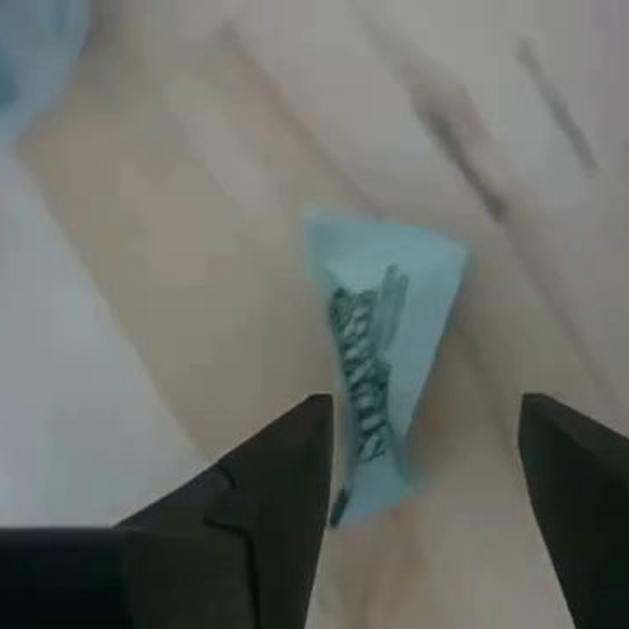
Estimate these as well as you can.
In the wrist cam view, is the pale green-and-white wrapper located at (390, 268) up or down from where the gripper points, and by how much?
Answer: Up: 1.0 inches
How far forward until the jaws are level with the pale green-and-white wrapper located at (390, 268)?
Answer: 0.4 inches
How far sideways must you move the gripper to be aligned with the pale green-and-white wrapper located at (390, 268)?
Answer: Left: 0.3 inches
